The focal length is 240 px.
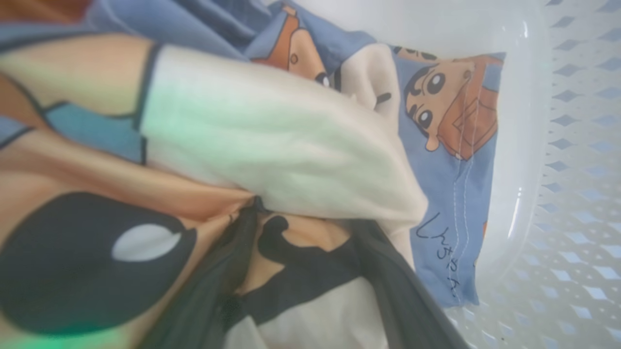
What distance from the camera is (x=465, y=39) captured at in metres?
0.145

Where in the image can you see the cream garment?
[271, 141]

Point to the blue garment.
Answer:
[451, 194]

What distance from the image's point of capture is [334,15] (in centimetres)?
13.2
